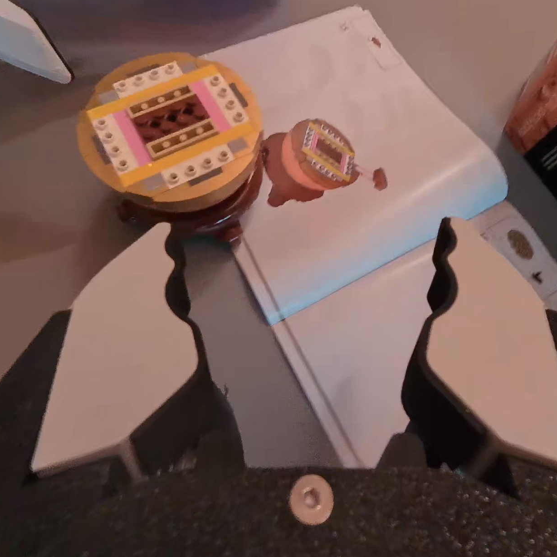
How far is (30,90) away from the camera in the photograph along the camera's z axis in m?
0.250

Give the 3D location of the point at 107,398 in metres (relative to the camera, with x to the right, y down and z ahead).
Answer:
(-0.030, 0.021, 0.072)

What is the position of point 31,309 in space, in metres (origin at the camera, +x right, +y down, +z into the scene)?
(-0.131, 0.015, 0.214)

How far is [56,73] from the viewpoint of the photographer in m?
0.156

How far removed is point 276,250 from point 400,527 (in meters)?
0.177

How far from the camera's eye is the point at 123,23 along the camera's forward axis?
0.265 m

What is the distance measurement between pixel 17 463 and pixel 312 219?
182 millimetres

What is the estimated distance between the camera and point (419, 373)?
7.2cm

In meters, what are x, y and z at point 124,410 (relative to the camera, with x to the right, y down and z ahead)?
(-0.026, 0.023, 0.070)

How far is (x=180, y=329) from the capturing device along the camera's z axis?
84 millimetres

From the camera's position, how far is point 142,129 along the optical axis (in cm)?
16.8

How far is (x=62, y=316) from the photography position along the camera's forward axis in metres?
0.090

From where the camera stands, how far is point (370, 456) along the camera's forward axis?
0.634 ft

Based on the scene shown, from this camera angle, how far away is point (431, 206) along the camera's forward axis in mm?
218
